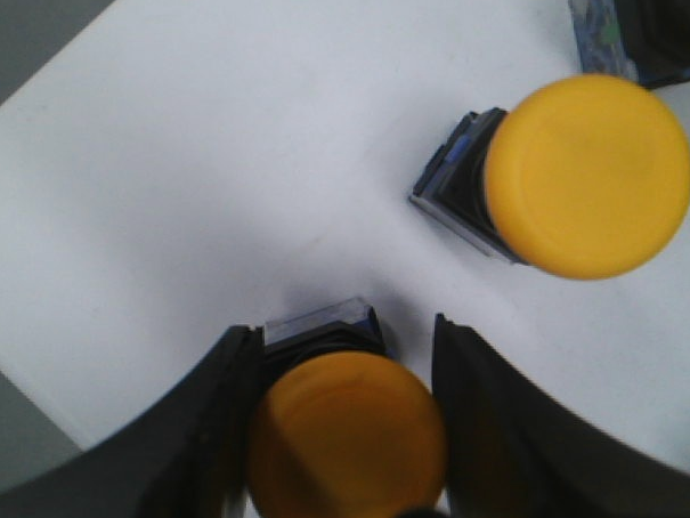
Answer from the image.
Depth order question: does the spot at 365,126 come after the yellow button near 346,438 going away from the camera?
Yes
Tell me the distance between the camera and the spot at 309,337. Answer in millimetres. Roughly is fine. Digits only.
141
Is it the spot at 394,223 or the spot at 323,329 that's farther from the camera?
spot at 394,223
